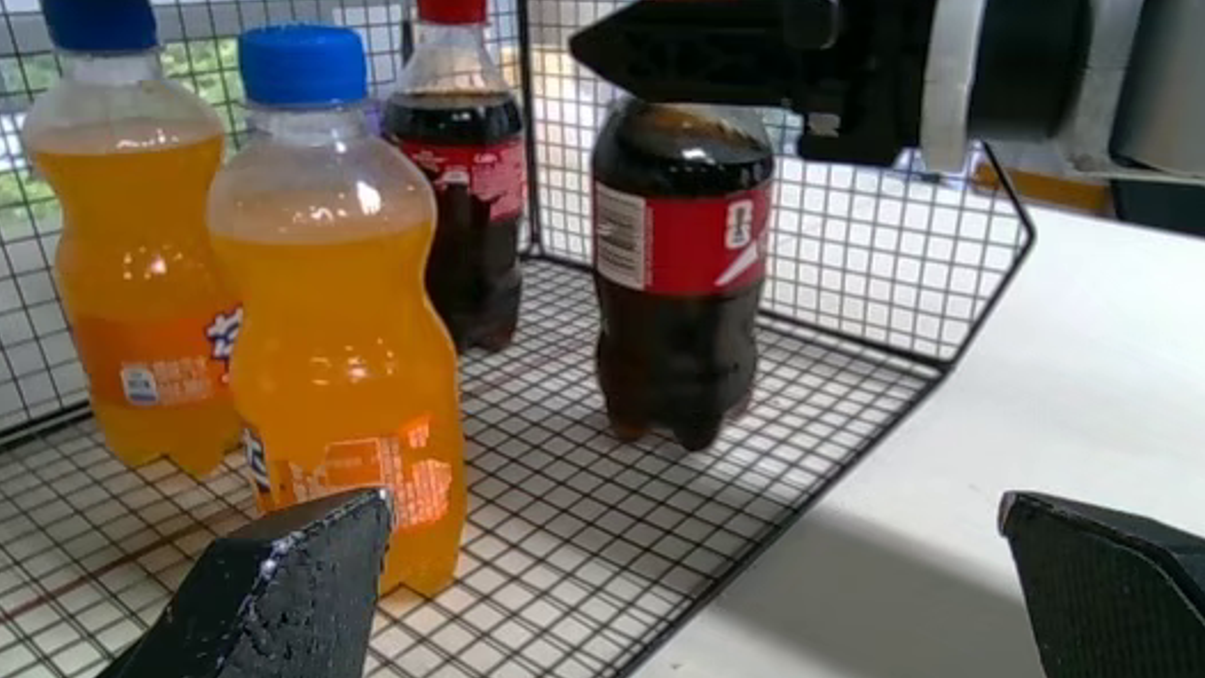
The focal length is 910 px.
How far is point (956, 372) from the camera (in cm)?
41.0
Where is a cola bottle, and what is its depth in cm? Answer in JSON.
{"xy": [681, 170], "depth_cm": 27.1}
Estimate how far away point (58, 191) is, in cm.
27.1
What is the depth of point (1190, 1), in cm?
19.2
